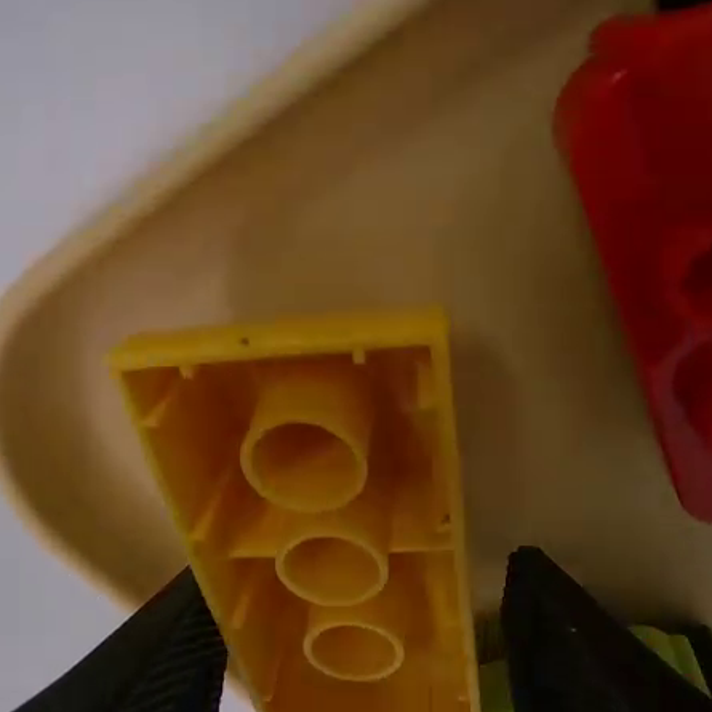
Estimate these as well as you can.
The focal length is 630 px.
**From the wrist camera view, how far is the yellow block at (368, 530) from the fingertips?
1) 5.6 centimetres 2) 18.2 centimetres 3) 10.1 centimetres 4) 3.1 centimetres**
4

